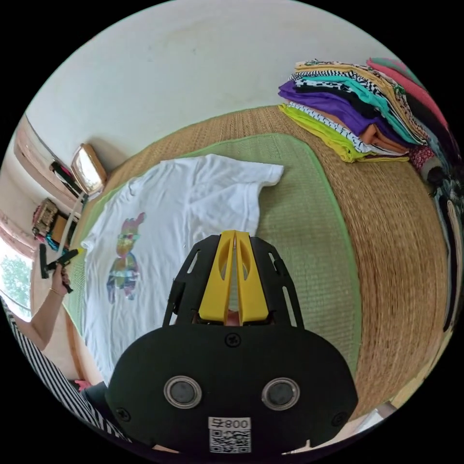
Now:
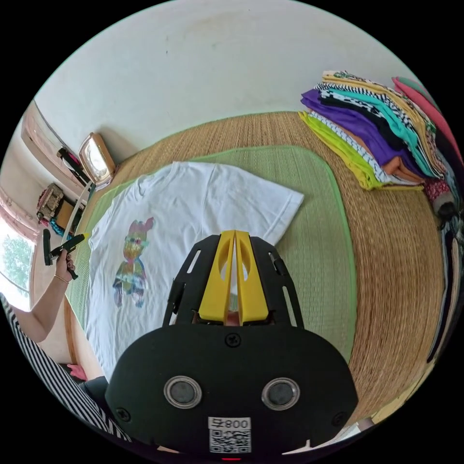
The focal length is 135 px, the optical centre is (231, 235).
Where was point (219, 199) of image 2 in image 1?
[204, 184]
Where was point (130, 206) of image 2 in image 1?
[122, 206]
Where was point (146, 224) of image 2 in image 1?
[137, 220]
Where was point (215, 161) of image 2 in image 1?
[200, 155]
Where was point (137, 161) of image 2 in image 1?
[128, 166]
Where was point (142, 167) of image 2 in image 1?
[132, 171]
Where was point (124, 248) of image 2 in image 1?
[117, 245]
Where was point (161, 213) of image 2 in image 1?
[151, 207]
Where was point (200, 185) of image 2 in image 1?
[187, 176]
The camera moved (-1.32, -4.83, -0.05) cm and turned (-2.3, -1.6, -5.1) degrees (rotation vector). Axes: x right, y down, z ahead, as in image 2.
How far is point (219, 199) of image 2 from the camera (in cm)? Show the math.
Match in image 1: (204, 184)
Lens distortion: small
Without the rotation = (204, 184) rotated by (2.3, 1.6, 5.1) degrees = (212, 176)
Shift in y = 176 - 199 = -23 px
Pixels from centre = 176 - 235 = -59 px
Depth = (focal length * move down - pixels from centre * move ahead) / shift = (135 * (-4.83) - (-59) * (-0.05)) / (-23) = (-652.05 - 2.95) / (-23) = -655 / (-23) = 28.5 cm
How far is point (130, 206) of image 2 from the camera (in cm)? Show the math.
Match in image 1: (122, 206)
Lens distortion: too large to triangulate
Depth by eye ≈ 38.7 cm
